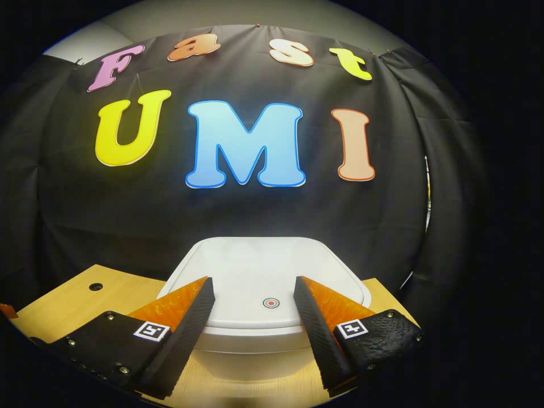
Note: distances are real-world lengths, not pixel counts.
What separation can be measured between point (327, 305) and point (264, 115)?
501 millimetres

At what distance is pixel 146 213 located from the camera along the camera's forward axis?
0.42 metres

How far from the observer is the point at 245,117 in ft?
1.45

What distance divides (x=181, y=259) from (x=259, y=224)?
0.27 m

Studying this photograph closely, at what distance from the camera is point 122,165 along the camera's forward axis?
1.255ft

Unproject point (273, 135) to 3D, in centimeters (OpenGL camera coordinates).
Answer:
(0.7, 21.1, -46.1)

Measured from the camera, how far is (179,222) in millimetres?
449

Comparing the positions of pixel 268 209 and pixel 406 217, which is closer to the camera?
pixel 268 209

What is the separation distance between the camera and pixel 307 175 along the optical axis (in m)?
0.50

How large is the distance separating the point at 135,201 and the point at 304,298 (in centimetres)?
51.8

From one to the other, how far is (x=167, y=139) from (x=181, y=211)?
0.771 feet

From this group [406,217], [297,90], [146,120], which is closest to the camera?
[146,120]

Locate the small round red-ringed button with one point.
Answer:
(270,303)

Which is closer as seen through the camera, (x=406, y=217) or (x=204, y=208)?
(x=204, y=208)

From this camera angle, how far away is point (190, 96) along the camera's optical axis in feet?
1.32

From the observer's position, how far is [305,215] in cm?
52.0

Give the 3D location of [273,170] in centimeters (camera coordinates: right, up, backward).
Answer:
(0.5, 10.1, -47.7)

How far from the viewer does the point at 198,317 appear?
88 mm

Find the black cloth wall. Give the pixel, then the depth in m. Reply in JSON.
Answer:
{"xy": [236, 209], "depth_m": 0.475}
